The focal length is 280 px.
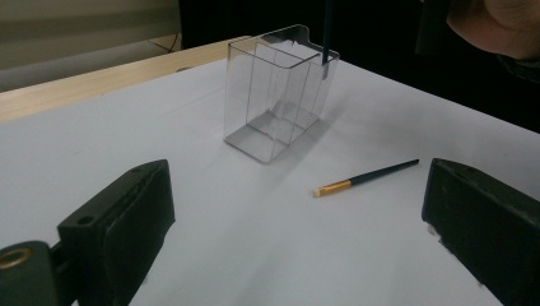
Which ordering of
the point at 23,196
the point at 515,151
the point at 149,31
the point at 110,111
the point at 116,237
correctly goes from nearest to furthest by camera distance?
the point at 116,237 < the point at 23,196 < the point at 110,111 < the point at 515,151 < the point at 149,31

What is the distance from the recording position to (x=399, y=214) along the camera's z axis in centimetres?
24.9

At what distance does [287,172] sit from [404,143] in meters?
0.17

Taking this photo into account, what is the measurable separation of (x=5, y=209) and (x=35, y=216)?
0.070ft

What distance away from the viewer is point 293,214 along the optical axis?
0.758ft

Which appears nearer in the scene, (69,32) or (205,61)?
(205,61)

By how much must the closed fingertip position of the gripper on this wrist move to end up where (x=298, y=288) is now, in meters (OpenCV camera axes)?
(0.009, 0.083, 0.070)

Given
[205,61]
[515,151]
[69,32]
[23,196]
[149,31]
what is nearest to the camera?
[23,196]

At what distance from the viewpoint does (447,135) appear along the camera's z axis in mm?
376

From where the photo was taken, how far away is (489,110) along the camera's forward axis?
66.0cm

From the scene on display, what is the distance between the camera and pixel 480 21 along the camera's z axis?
255mm

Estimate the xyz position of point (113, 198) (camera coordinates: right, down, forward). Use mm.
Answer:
(-37, 11, 65)

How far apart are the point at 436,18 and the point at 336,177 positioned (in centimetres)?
18.2

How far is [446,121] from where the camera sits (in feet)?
1.34

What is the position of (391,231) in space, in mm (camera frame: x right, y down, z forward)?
(103, 66, 233)

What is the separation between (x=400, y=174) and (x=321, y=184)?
97 mm

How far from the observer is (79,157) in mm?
243

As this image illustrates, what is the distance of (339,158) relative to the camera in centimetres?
30.0

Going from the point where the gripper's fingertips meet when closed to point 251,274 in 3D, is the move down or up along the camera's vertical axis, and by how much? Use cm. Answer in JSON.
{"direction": "down", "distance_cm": 7.5}

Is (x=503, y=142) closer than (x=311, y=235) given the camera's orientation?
No

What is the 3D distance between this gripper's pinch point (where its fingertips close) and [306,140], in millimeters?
206

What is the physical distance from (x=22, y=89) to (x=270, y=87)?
32.9 centimetres

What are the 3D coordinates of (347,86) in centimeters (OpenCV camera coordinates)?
(12.6, -11.0, 45.3)

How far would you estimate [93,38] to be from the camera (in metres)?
1.35

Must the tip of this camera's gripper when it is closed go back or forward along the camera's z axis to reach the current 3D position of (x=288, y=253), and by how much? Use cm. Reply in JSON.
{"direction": "forward", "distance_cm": 8.9}

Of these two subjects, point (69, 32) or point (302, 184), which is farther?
point (69, 32)

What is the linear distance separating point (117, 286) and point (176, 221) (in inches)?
6.06
